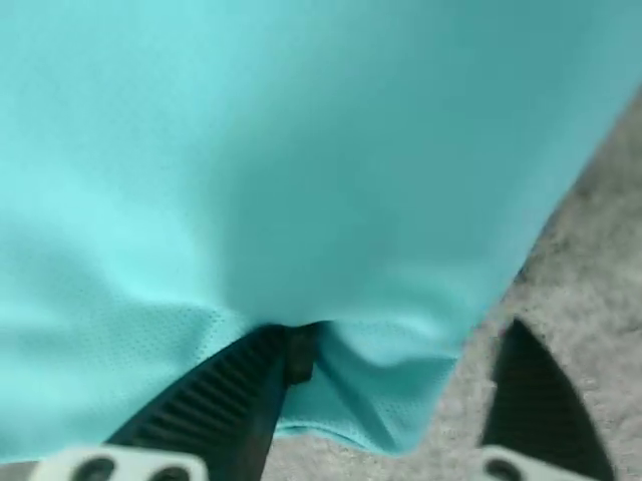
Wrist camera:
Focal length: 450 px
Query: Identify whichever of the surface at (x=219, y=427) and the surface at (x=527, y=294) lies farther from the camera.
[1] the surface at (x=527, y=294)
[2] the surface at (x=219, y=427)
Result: [1]
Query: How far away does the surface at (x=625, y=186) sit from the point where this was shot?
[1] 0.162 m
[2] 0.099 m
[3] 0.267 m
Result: [2]
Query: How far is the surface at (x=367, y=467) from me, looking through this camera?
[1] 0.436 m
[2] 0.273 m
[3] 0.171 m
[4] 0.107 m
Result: [3]
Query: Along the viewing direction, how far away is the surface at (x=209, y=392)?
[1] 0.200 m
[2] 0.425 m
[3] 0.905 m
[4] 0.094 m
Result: [4]
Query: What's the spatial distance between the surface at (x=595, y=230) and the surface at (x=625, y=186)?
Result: 0.012 m
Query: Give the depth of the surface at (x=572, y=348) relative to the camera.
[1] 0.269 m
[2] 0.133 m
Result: [2]
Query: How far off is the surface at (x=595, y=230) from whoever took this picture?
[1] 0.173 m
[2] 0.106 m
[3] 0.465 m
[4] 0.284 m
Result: [2]
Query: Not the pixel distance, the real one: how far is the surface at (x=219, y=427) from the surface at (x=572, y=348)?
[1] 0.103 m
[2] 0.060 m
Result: [1]
